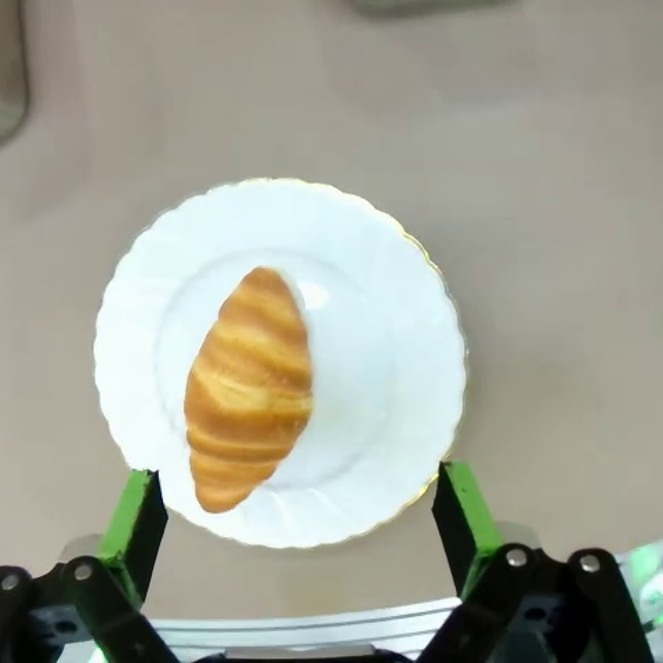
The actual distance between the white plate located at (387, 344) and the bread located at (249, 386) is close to 8.0 centimetres.
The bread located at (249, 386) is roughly 6.6 centimetres across.
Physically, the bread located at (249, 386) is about 12.6 centimetres in length.
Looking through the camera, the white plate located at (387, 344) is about 27.0 centimetres away.
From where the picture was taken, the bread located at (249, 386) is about 25.1 centimetres away.
